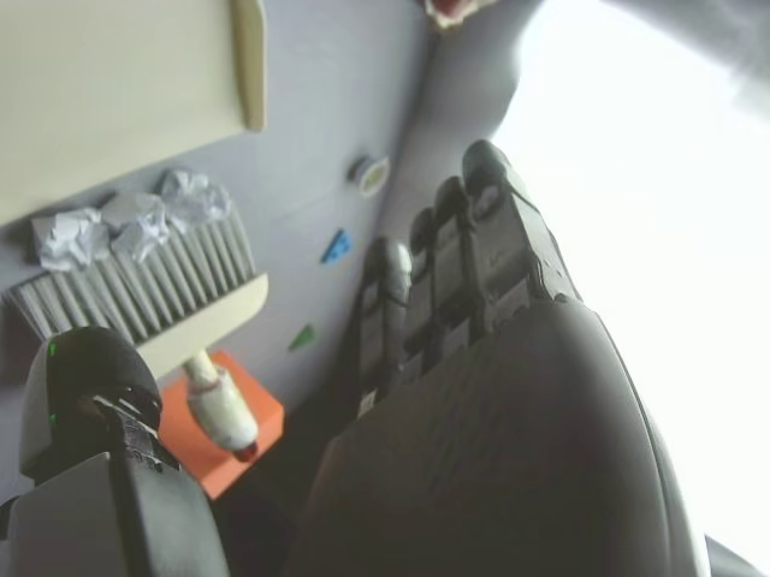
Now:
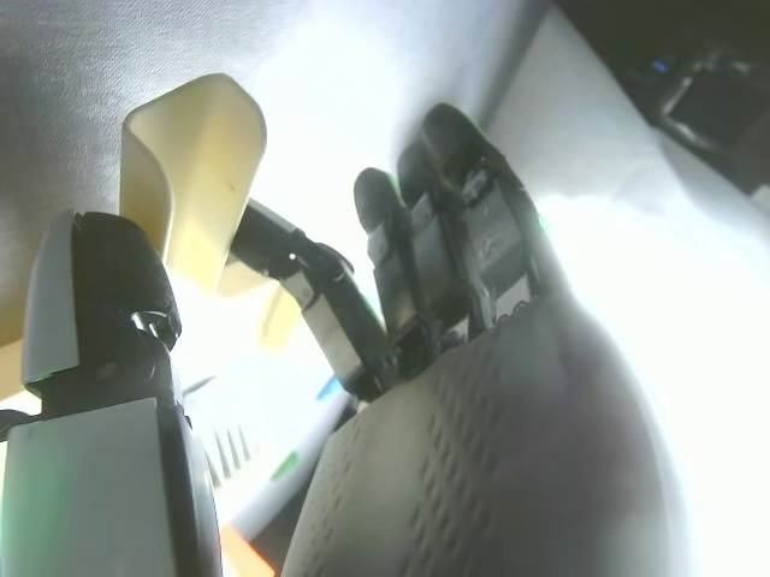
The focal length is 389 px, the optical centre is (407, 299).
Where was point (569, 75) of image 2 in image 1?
out of view
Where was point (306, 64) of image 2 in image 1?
out of view
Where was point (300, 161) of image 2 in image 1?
out of view
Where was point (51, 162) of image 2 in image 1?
out of view
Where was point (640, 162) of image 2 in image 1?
out of view
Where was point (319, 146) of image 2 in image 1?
out of view
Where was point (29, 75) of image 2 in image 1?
out of view
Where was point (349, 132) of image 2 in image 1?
out of view
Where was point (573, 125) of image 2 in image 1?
out of view
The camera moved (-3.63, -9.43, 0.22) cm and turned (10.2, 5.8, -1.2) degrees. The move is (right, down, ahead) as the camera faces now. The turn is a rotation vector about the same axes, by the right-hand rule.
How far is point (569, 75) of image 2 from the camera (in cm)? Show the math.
Same point in image 1: out of view, so can't triangulate
Depth ~ 27.4 cm
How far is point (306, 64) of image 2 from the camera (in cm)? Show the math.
Same point in image 1: out of view, so can't triangulate
Depth ~ 14.2 cm
